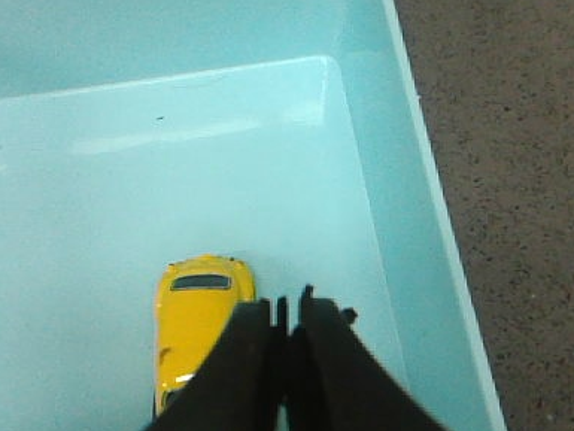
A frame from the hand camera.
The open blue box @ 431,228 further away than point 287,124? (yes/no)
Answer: no
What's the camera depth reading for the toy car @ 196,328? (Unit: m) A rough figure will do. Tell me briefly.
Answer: About 0.32 m.
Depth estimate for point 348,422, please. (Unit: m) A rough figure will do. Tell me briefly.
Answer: Its depth is about 0.08 m.
